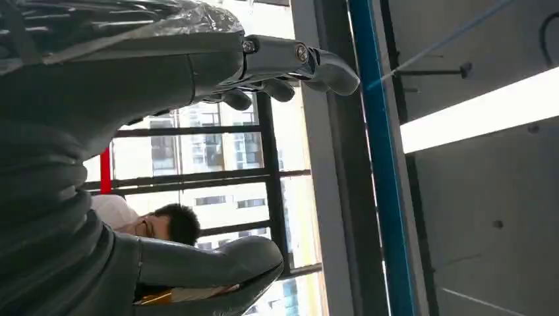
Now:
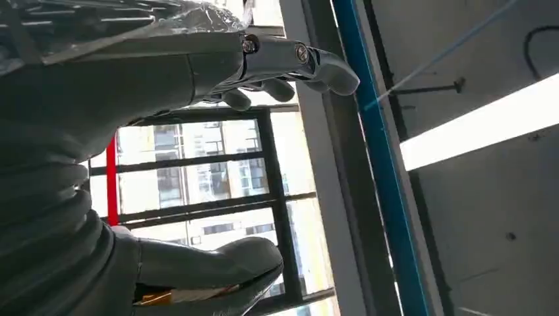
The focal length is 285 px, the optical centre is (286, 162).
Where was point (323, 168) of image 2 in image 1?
[320, 146]
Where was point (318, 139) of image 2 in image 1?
[317, 117]
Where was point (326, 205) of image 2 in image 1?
[320, 183]
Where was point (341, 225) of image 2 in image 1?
[333, 204]
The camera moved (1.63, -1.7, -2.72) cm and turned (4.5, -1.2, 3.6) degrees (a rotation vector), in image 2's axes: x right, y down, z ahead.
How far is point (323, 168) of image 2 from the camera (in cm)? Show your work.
In image 1: (320, 146)
Lens distortion: small
Without the rotation = (320, 146) rotated by (-4.5, 1.2, -3.6) degrees = (326, 166)
Parallax in x = 326 - 323 = 3 px, too small to triangulate
Depth ≈ 280.4 cm
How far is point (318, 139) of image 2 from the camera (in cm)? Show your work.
In image 1: (317, 117)
Lens distortion: small
Without the rotation = (317, 117) rotated by (-4.5, 1.2, -3.6) degrees = (321, 138)
Parallax in x = 321 - 318 = 3 px, too small to triangulate
Depth ≈ 284.4 cm
